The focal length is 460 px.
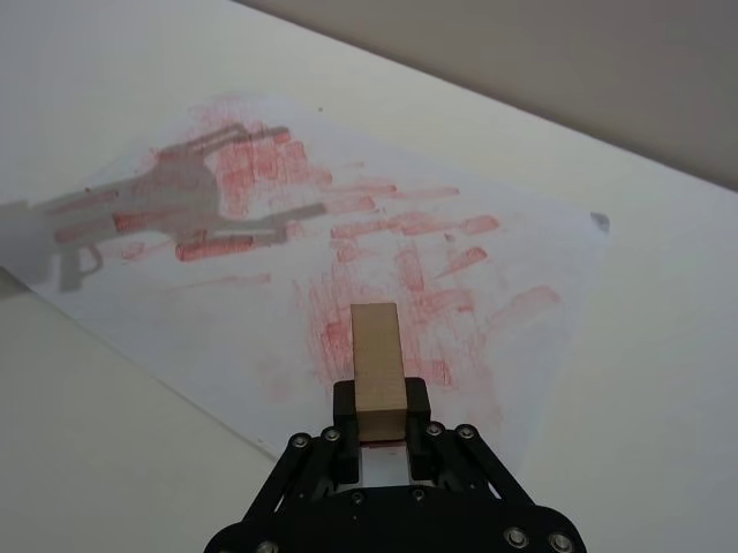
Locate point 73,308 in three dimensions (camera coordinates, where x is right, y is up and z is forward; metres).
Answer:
(-0.153, -0.016, 0.230)

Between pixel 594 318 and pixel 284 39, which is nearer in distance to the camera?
pixel 594 318

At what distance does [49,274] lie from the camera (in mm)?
241

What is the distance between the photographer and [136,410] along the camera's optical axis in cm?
20.1

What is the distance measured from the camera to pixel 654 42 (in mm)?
239

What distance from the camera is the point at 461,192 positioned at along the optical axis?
255 millimetres

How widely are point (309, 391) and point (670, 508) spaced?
152 mm

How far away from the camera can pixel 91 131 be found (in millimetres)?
293

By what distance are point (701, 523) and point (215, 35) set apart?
41.2 centimetres

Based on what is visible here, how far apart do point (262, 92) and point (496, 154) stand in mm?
163

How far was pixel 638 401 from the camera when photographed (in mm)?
195

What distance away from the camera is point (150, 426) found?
0.648 feet

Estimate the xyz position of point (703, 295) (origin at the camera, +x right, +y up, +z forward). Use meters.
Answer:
(0.161, -0.009, 0.218)

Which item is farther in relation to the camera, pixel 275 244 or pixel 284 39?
pixel 284 39

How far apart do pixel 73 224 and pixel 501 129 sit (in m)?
0.259

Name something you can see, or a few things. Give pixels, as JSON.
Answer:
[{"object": "stamp", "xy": [379, 358]}]

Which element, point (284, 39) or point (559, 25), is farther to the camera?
point (284, 39)

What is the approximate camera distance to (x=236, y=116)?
0.295m
